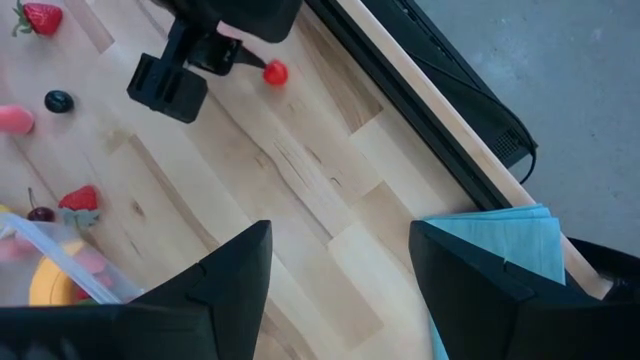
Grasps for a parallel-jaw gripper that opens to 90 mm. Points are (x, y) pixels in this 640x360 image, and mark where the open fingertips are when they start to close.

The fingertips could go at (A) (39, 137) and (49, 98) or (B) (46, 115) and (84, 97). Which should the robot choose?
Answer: B

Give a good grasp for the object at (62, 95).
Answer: [[59, 123], [70, 84]]

